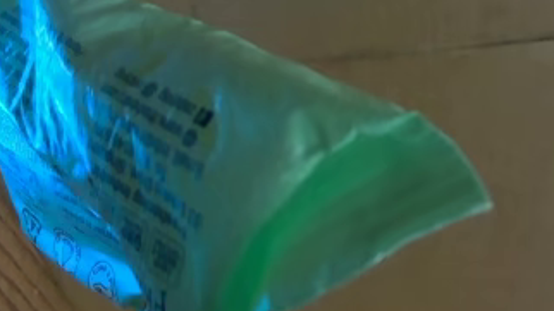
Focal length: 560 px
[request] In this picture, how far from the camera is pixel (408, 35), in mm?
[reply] About 214 mm.
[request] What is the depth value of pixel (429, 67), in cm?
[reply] About 22.2 cm.
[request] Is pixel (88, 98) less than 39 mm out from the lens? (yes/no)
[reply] No.
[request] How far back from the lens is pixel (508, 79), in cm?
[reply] About 22.2 cm.
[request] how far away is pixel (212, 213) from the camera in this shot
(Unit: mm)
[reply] About 76 mm.
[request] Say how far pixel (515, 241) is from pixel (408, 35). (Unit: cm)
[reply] About 12.4 cm.
